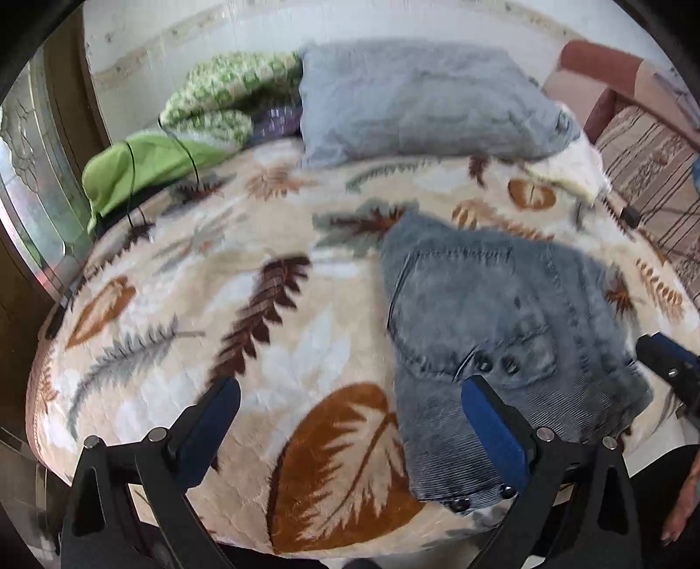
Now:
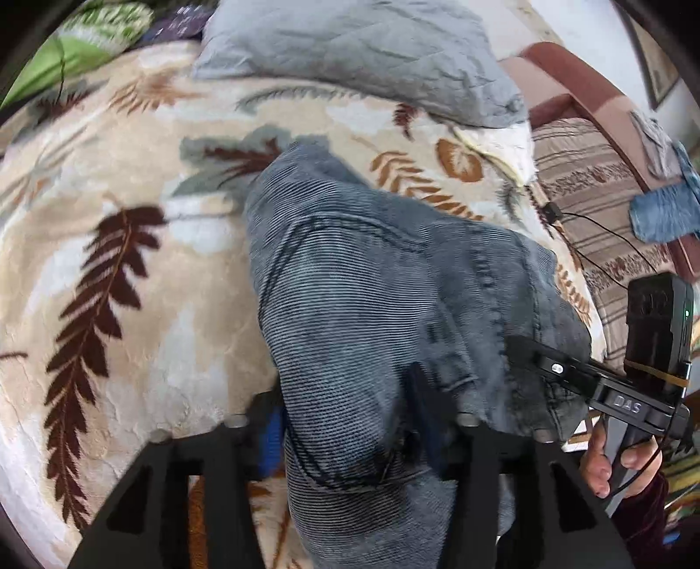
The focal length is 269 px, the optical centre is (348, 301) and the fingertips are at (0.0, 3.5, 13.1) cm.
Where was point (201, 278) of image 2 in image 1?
[336, 292]
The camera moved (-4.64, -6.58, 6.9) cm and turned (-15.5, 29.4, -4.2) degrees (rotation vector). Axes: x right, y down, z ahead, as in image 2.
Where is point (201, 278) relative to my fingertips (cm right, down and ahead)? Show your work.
In image 1: (336, 292)
Lens distortion: large, but it mostly cancels out here
With the camera's turn undone = (336, 292) rotated by (15.5, -29.4, 4.2) degrees = (178, 199)
Parallax in y = 199 - 278 = -79 px
Pixels from centre = 199 - 301 = -102 px
Depth = (focal length * move down - pixels from centre * move ahead) / parallax = (269 * (-6.58) - (-102) * 6.9) / (-79) = (-1770.02 - (-703.8)) / (-79) = -1066.22 / (-79) = 13.5 cm
Right of the camera: about -8.3 cm
Down from the camera: about -1.3 cm
From the fingertips = (right, down, depth) - fingertips = (-8.3, -1.3, 13.5) - (0.0, 3.5, 13.1) = (-8.3, -4.8, 0.4) cm
Between the fingers? no
